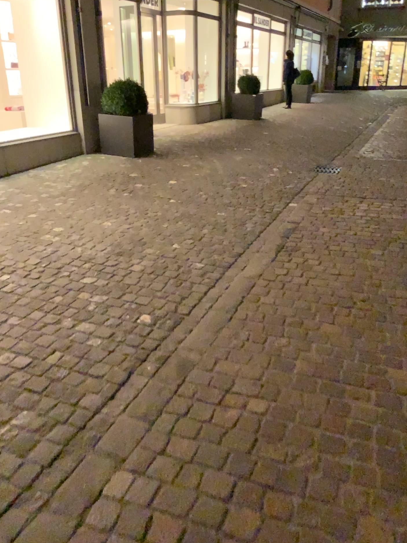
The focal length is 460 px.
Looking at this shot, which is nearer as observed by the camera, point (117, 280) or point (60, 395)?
point (60, 395)

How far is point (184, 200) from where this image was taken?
483cm

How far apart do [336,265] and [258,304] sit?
834 millimetres

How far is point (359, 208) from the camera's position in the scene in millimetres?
4562

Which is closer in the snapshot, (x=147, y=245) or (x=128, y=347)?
(x=128, y=347)

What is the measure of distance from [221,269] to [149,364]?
1198 mm

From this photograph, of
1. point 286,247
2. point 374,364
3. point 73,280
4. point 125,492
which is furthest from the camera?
point 286,247

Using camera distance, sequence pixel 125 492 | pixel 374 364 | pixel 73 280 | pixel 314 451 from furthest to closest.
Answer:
1. pixel 73 280
2. pixel 374 364
3. pixel 314 451
4. pixel 125 492

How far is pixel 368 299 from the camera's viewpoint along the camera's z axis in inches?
110

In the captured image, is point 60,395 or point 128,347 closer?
point 60,395

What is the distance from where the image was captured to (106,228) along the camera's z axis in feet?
13.1

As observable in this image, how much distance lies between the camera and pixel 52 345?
2387 millimetres

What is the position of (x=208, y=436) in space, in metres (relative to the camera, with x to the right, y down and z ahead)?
(0.02, 0.64, 1.80)

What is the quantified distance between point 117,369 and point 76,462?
1.86 ft

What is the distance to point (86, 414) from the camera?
193cm

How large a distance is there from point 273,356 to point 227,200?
112 inches

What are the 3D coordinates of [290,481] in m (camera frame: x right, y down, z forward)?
(0.30, 0.71, 1.59)

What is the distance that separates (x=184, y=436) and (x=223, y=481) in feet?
0.88

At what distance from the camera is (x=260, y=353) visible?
2.31 meters

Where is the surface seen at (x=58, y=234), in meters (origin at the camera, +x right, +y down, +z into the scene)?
(-1.20, -0.30, 3.84)

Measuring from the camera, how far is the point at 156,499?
5.03 feet

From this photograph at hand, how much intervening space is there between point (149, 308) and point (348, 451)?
1.43m

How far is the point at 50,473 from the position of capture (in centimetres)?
165
